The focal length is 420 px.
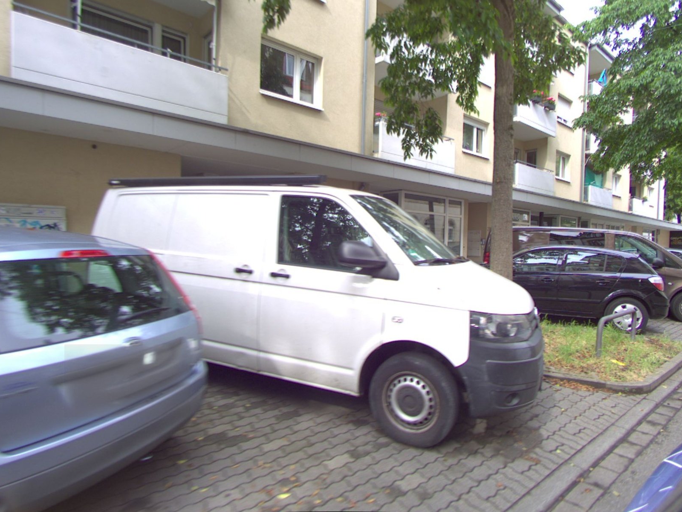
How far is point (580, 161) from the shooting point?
75.6 ft

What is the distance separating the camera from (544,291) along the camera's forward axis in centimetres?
773

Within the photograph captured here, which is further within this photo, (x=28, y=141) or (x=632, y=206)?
(x=632, y=206)

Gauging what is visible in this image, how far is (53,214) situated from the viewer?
284 inches

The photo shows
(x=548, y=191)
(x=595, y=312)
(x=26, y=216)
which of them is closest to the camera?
(x=26, y=216)

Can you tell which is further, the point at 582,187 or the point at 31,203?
the point at 582,187

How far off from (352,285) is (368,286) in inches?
5.0

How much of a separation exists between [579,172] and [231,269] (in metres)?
24.2

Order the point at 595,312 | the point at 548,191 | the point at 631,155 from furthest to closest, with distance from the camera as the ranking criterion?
the point at 548,191
the point at 631,155
the point at 595,312

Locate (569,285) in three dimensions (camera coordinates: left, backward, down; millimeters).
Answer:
(-4389, -8192, 543)

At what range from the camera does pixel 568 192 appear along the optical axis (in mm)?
22263

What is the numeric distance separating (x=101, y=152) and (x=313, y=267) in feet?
21.5

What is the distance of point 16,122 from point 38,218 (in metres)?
1.50

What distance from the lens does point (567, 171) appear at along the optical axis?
22575 millimetres

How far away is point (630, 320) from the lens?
7.28 m

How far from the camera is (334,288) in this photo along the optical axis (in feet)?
11.0

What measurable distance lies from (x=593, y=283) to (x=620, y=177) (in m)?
25.7

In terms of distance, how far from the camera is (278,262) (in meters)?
3.61

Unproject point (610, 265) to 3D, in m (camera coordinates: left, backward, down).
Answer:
(-5.04, -7.98, 0.17)

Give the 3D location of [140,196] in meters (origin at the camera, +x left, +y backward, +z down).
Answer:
(2.14, -4.48, -0.61)

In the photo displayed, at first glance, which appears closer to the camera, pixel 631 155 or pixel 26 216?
pixel 26 216

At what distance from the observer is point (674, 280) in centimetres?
887

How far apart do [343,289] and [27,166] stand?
272 inches
